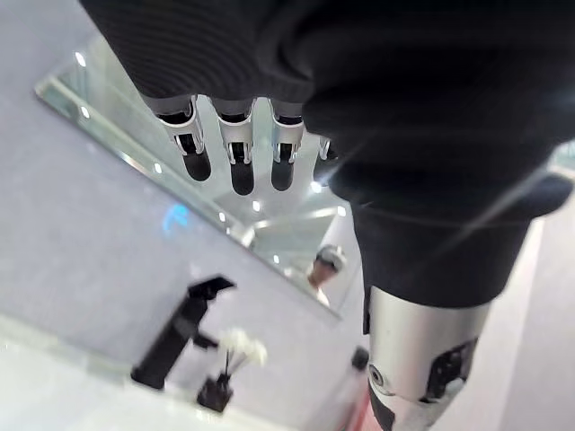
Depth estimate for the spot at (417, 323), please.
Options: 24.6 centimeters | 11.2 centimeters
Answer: 11.2 centimeters
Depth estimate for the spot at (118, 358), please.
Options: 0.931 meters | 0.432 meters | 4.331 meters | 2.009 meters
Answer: 0.432 meters
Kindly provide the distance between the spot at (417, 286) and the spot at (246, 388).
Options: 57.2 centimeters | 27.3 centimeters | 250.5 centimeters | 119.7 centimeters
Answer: 57.2 centimeters
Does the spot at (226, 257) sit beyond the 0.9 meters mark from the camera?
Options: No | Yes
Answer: No
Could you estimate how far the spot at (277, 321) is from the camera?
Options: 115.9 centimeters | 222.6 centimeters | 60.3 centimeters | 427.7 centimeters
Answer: 60.3 centimeters
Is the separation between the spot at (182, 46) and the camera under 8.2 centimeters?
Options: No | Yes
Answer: Yes
